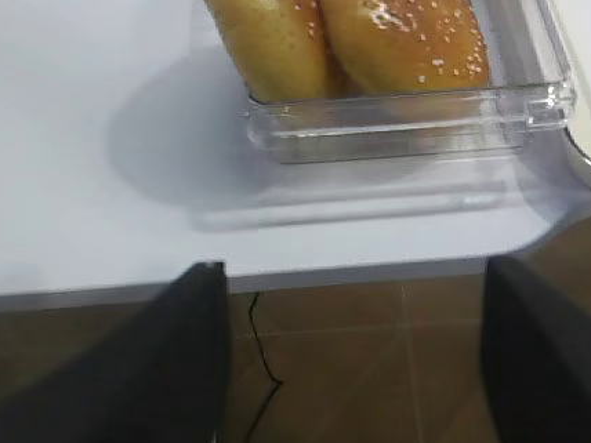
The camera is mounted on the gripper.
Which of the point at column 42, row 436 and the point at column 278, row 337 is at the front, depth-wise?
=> the point at column 42, row 436
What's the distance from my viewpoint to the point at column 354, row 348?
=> 1154 mm
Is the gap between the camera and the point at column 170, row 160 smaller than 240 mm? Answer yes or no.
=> no
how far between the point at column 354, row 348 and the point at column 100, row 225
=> 891 mm
